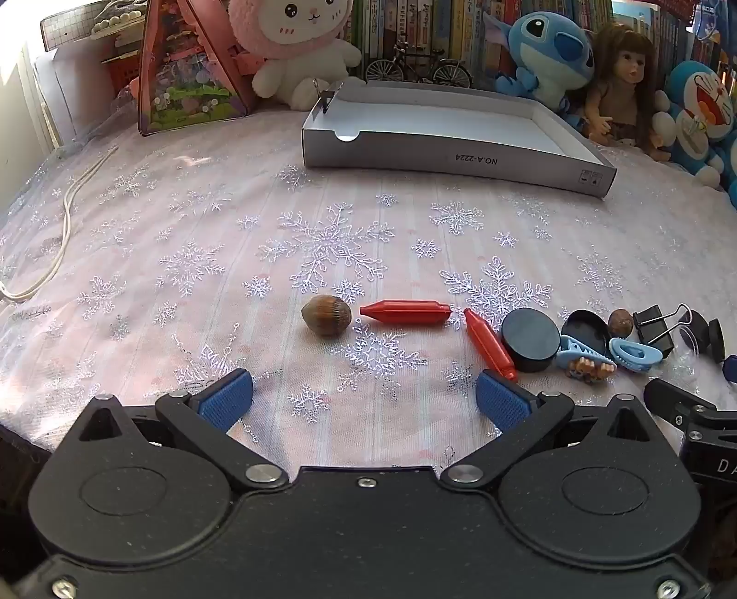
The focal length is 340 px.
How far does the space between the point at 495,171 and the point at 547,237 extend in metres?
0.082

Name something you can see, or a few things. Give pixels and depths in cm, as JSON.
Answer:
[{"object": "brown nut", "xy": [327, 315], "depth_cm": 16.2}, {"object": "black round lid", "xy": [529, 339], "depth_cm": 15.5}, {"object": "snowflake-patterned worktop", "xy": [184, 258], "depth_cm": 20.5}, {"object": "grey cardboard tray", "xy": [460, 158], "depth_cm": 26.9}, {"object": "black binder clip", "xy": [654, 324], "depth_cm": 16.2}]

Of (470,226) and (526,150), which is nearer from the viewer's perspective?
(470,226)

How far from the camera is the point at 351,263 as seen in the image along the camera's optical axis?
0.206m

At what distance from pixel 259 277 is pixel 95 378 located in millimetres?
117

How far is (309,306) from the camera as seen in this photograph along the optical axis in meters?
0.166

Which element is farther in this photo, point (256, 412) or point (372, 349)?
point (372, 349)

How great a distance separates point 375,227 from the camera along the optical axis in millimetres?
231

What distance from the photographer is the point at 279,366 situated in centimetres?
15.8

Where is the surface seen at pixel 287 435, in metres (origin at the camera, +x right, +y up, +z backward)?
(-0.033, -0.062, -0.135)

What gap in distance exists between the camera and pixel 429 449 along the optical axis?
0.131 m

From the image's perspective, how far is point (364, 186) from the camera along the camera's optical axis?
0.871 feet

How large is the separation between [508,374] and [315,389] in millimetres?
88

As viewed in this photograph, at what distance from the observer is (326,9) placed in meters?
0.318

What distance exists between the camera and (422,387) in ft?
0.493

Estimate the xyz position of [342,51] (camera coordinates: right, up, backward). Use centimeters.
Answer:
(-3.4, 35.0, -41.5)

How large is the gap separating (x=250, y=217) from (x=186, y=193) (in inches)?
3.31

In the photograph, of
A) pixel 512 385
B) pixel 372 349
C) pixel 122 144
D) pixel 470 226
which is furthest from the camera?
pixel 122 144
